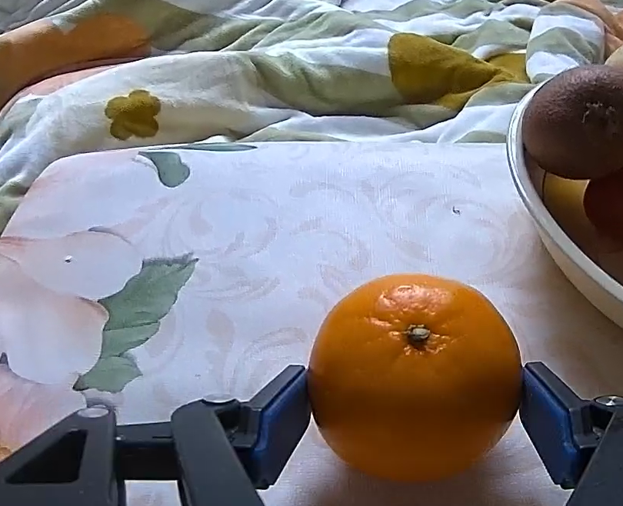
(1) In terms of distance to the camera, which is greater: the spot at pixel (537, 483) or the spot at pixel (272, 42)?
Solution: the spot at pixel (272, 42)
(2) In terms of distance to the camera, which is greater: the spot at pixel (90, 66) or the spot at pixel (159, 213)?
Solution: the spot at pixel (90, 66)
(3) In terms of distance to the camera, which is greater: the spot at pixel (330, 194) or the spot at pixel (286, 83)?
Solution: the spot at pixel (286, 83)
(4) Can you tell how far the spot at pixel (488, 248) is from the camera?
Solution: 0.223 m
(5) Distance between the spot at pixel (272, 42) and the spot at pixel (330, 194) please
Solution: 0.533 m
